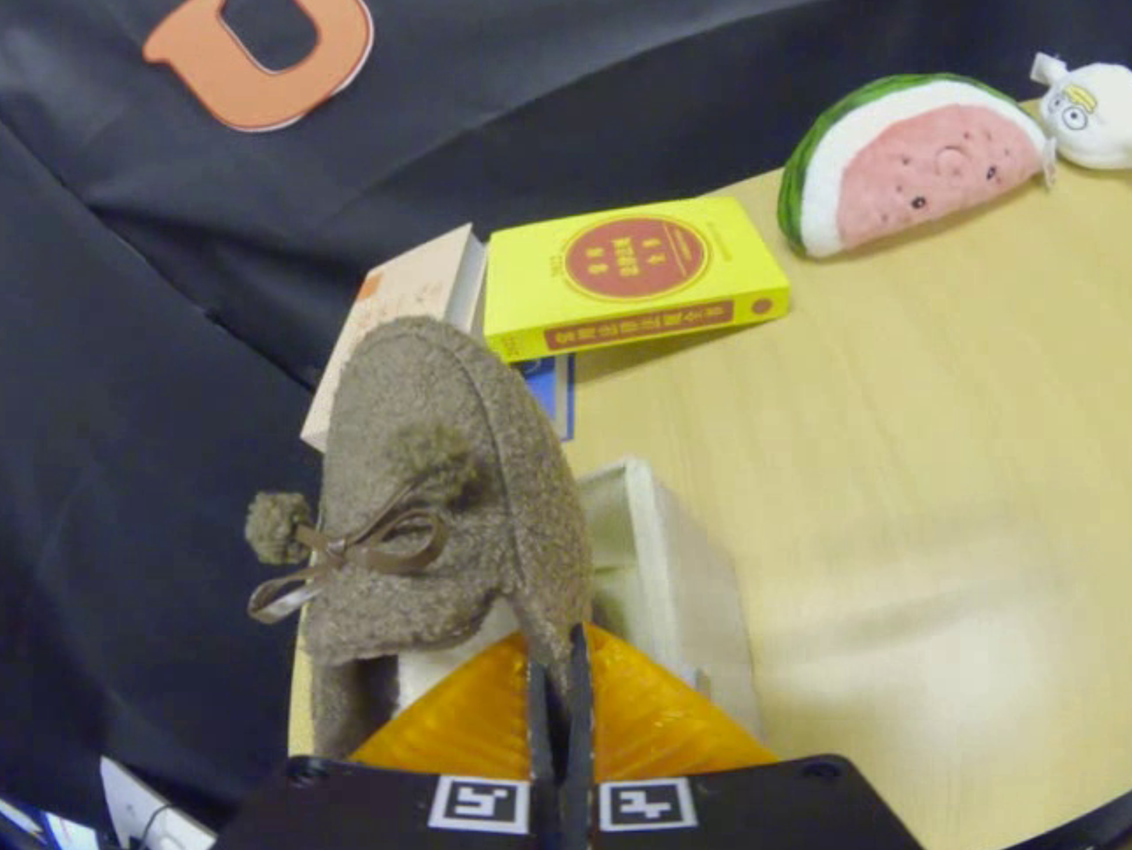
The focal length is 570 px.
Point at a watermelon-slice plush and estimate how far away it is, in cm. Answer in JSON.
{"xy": [929, 143], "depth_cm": 38.4}
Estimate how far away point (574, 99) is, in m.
0.643
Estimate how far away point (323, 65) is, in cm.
57.6
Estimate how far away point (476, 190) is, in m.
0.741
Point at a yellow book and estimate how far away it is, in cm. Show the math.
Location: (657, 269)
Endpoints: (486, 298), (768, 252)
Apparent size = sqrt((768 - 486)^2 + (298 - 252)^2) = 286 px
Actual size ≈ 25.8 cm
Distance from the camera = focal length * actual size / apparent size = 570 * 25.8 / 286 = 51.4 cm
